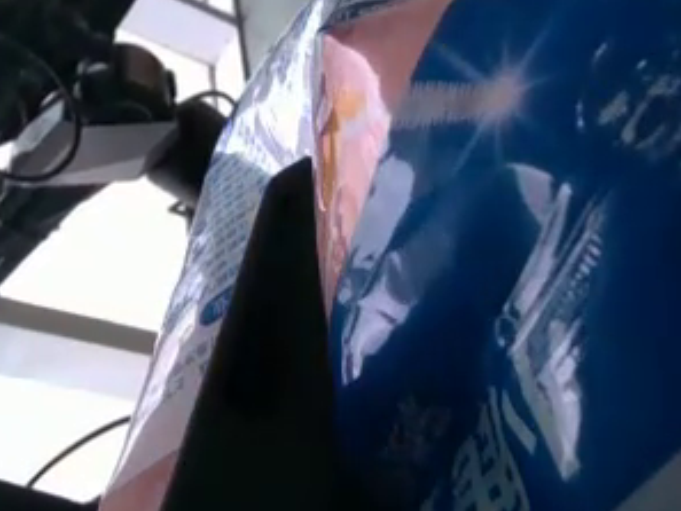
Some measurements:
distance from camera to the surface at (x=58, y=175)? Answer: 0.615 m
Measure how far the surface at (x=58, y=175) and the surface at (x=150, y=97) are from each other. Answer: 0.106 m
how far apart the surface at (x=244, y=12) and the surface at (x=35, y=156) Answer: 2.870 m
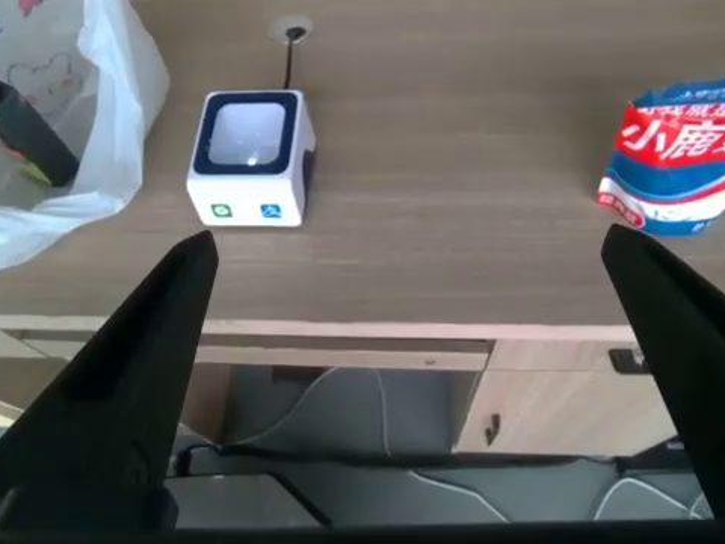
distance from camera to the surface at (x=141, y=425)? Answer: 0.081 m
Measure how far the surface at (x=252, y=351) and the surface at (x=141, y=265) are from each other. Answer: 0.144 m
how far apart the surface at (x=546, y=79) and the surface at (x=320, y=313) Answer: 0.369 m
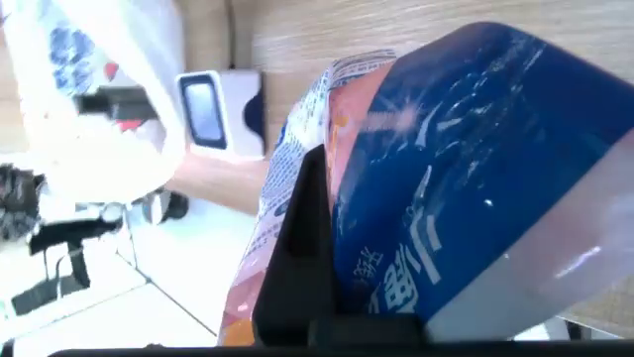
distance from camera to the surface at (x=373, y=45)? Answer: 0.301 m
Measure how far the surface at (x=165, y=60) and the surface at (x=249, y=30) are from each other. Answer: 0.162 m
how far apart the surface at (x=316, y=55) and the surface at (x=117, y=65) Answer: 0.428 m
